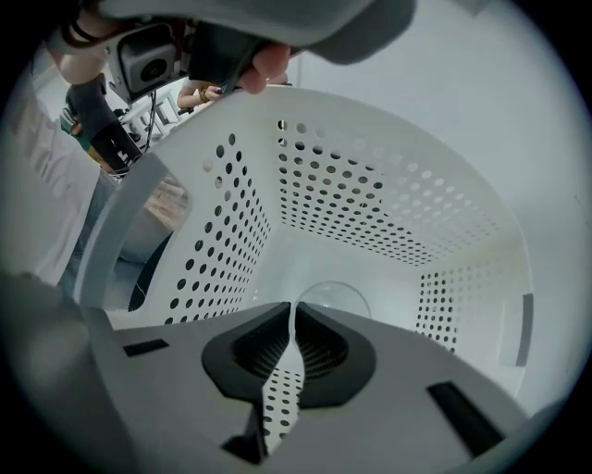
Give the pixel coordinates of a white perforated basket.
(370,186)

In this picture, how far from the camera is the point at (404,242)? No need to be exact. Reply in plain English.
It's roughly 17 cm from the lens.

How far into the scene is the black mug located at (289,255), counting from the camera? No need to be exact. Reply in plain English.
There isn't a black mug in this view.

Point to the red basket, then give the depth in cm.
I can't see the red basket here.

What distance separates the point at (333,280) from the camera? No need to be exact. Reply in plain English.
Close to 23 cm.

